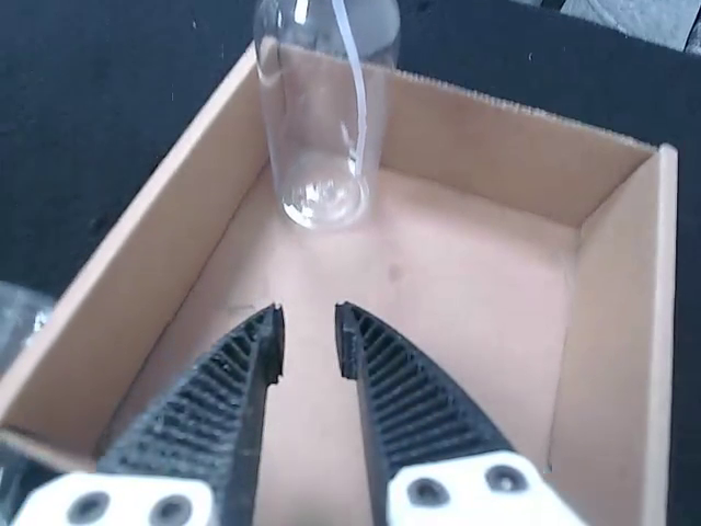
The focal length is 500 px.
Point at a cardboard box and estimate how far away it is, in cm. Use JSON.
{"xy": [515, 246], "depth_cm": 19.7}
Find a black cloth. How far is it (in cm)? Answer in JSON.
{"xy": [105, 79], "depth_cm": 23.4}
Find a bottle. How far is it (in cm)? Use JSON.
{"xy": [320, 180], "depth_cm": 20.4}
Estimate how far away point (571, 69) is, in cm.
24.6
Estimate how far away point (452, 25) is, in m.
0.259
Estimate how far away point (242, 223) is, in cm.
20.1
